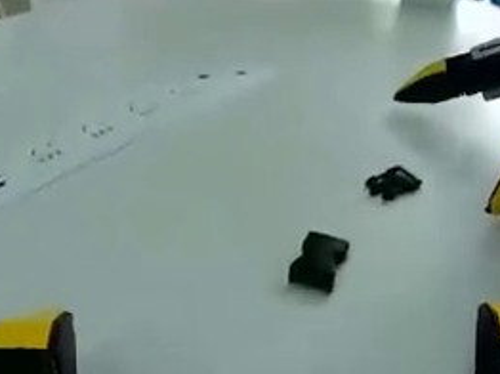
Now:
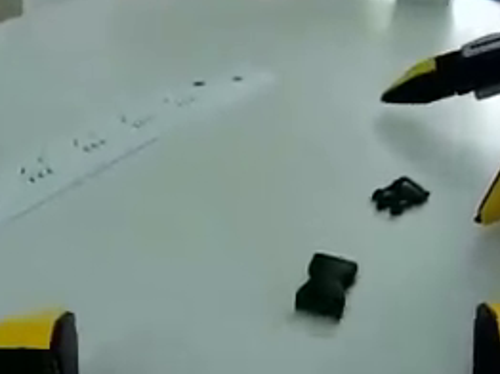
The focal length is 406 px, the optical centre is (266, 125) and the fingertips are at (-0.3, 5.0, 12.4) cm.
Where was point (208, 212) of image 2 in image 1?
[210, 194]
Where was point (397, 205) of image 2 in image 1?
[390, 191]
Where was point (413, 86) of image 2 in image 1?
[423, 86]
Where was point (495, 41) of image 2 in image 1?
out of view
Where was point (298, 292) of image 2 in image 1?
[291, 267]
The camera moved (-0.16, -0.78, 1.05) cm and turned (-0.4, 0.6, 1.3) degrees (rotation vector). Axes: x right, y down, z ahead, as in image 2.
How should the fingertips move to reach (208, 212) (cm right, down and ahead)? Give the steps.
Same point in image 1: (210, 194)
Lens distortion: small
Corrected for the turn = (210, 194) rotated by (0.4, -0.6, -1.3) degrees = (207, 192)
Disparity in y = 192 − 212 = -20 px
Pixels from centre = 192 − 125 = 67 px
Depth = (focal length × move down − pixels from centre × move ahead) / disparity = (406 × (-0.78) − 67 × 1.05) / (-20) = (-316.68 − 70.35) / (-20) = -387.03 / (-20) = 19.4 cm
Right of the camera = (x − centre x) × depth / focal length = (208 − 266) × 19.4 / 406 = -2.8 cm
Down from the camera = (y − centre y) × depth / focal length = (212 − 125) × 19.4 / 406 = 4.2 cm
From the fingertips = (right, down, depth) − fingertips = (-2.8, 4.2, 19.4) − (-0.3, 5.0, 12.4) = (-2.5, -0.8, 7.0) cm
Between the fingers? no
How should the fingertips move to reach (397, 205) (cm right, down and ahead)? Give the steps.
Same point in image 1: (390, 191)
Lens distortion: small
Corrected for the turn = (390, 191) rotated by (0.4, -0.6, -1.3) degrees = (387, 185)
Disparity in y = 185 − 205 = -20 px
Pixels from centre = 185 − 125 = 60 px
Depth = (focal length × move down − pixels from centre × move ahead) / disparity = (406 × (-0.78) − 60 × 1.05) / (-20) = (-316.68 − 63) / (-20) = -379.68 / (-20) = 19.0 cm
Right of the camera ≈ 6.5 cm
Down from the camera ≈ 3.9 cm
From the fingertips = (right, down, depth) − fingertips = (6.5, 3.9, 19.0) − (-0.3, 5.0, 12.4) = (6.8, -1.1, 6.6) cm
Between the fingers? no
